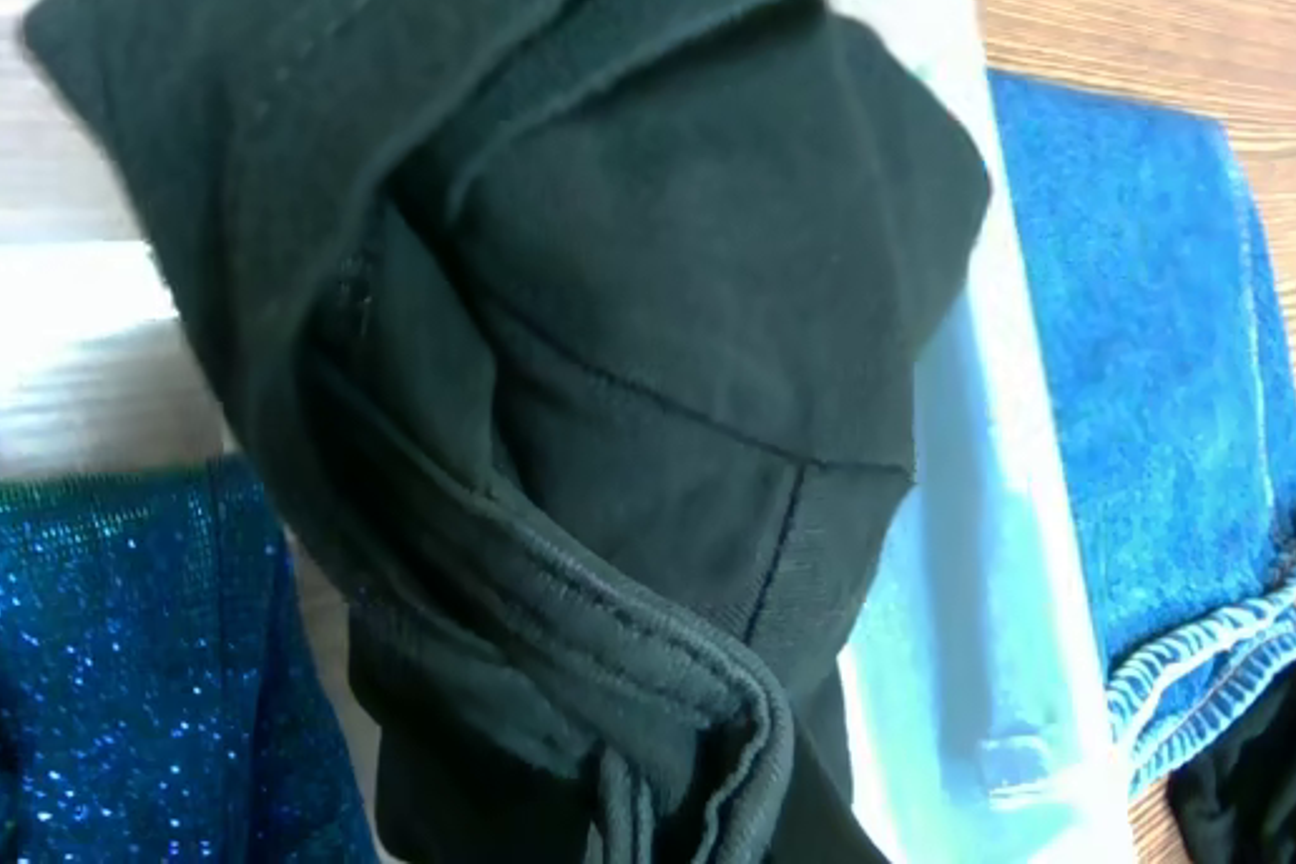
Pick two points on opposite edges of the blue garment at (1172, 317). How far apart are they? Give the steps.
Physical size ≈ 24.7 cm
Edge pixels: (1132, 103), (1247, 705)
Apparent size = √((1247 - 1132)² + (705 - 103)²) = 613 px
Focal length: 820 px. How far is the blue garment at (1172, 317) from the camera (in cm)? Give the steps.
Depth = focal length · physical size / apparent size = 820 · 24.7 / 613 = 33.0 cm
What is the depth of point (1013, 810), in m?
0.12
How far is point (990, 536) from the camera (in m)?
0.11
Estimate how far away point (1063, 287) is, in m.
0.28
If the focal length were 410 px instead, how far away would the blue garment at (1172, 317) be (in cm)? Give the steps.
Depth = focal length · physical size / apparent size = 410 · 24.7 / 613 = 16.5 cm
